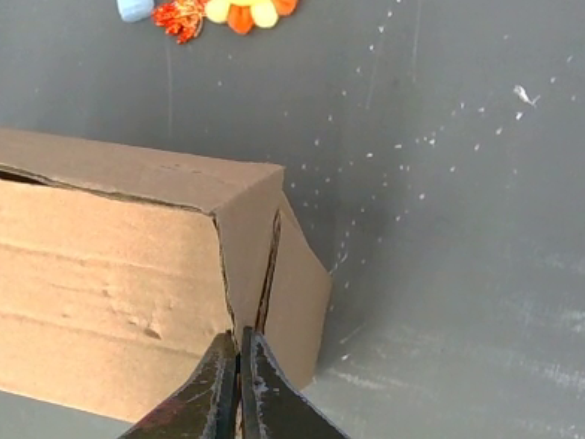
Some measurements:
Q1. how far left-right is the box at x=51, y=268 relative to the hand
a) 0.05 m right
b) 0.05 m left
A1. b

Q2. Would a 0.01 m advance of the TCP along its approach vector fall short of the box at x=51, y=268?
a) No
b) Yes
A2. b

